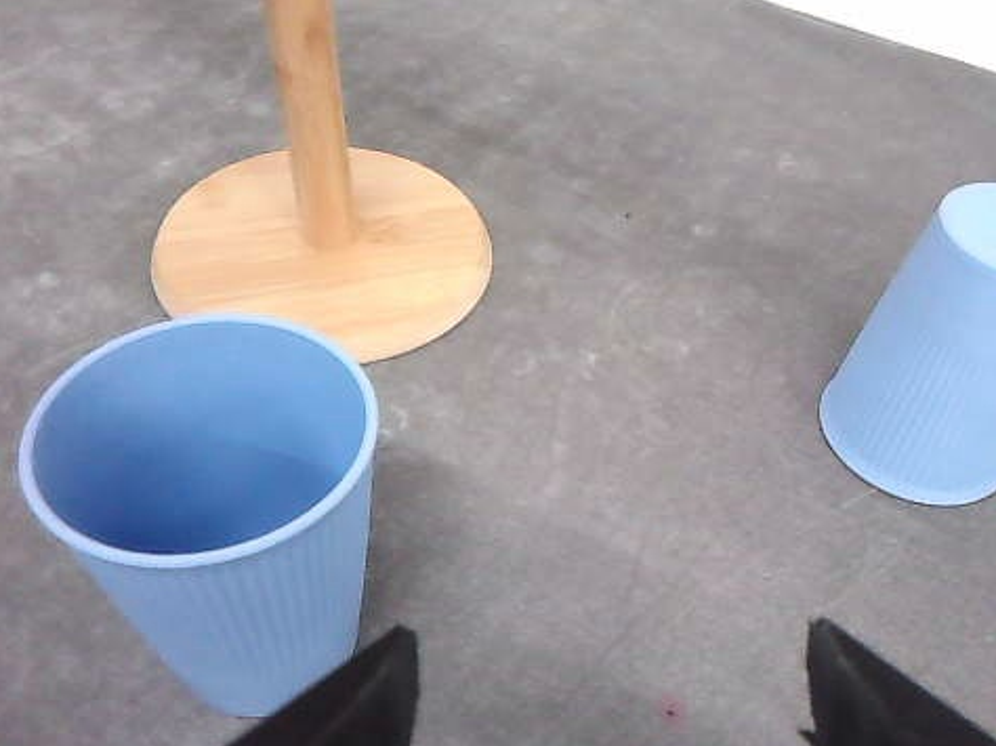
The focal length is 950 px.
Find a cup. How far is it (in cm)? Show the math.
Location: (196, 457)
Opposite edges: (109, 343), (358, 623)
Apparent span = sqrt((358 - 109)^2 + (623 - 343)^2) = 375 px
True span: about 10.7 cm
Depth = focal length * true span / apparent span = 950 * 10.7 / 375 = 27.1 cm
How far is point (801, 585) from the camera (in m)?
0.356
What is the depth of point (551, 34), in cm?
61.5
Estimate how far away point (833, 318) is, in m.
0.459
